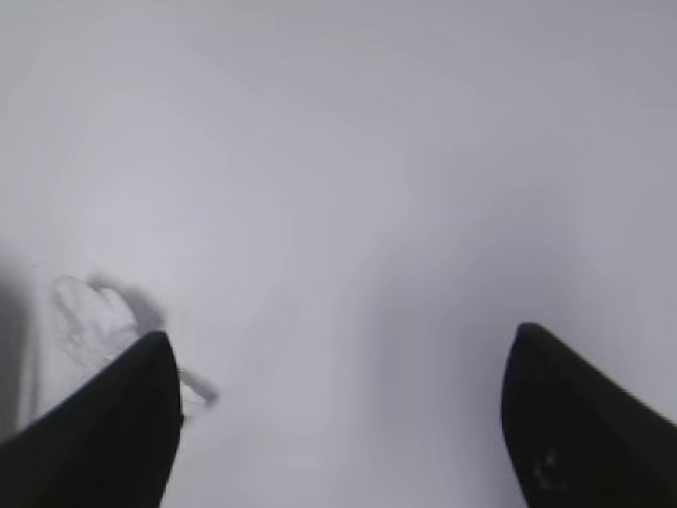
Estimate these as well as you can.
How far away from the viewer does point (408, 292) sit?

around 0.359 m

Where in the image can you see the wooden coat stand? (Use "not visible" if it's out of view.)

not visible

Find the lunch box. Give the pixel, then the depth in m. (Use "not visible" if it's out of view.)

not visible

